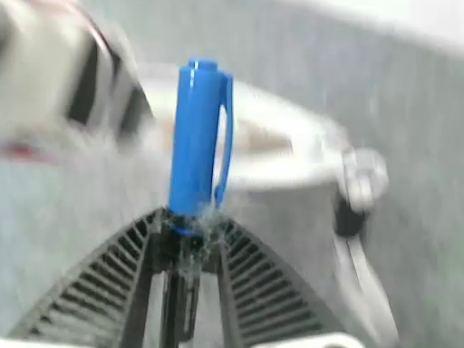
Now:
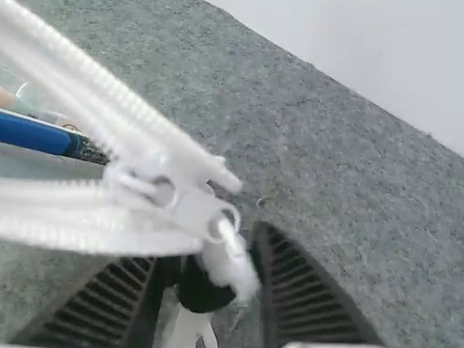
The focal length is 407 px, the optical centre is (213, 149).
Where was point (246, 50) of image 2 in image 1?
[330, 29]
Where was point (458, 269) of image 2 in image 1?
out of view
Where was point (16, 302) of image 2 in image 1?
hidden
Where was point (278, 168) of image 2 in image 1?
[373, 120]
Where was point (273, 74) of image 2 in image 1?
[357, 44]
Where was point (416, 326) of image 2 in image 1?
out of view
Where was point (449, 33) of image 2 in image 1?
out of view
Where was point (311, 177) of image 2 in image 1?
[402, 122]
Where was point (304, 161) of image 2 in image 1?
[394, 111]
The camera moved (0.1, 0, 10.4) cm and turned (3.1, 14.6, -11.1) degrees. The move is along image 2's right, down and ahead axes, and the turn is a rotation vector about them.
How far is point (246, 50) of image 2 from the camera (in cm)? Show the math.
In image 1: (330, 29)
Lens distortion: small
Without the rotation = (330, 29) rotated by (-3.1, -14.6, 11.1) degrees = (240, 71)
Disparity in y = 71 - 50 = 21 px
Pixels from centre = 71 - 149 = -78 px
Depth = (focal length · move down - pixels from centre · move ahead) / disparity = (407 · 0 - (-78) · 10.4) / 21 = (0 - (-811.2)) / 21 = 811.2 / 21 = 38.6 cm
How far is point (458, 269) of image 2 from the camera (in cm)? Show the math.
In image 1: out of view, so can't triangulate
Depth by eye ≈ 27.0 cm
